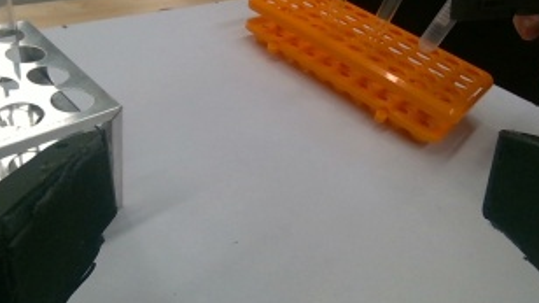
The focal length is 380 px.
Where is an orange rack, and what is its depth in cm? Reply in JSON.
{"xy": [420, 88], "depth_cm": 33.2}
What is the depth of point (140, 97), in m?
0.312
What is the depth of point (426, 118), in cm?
33.9
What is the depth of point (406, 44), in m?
0.398
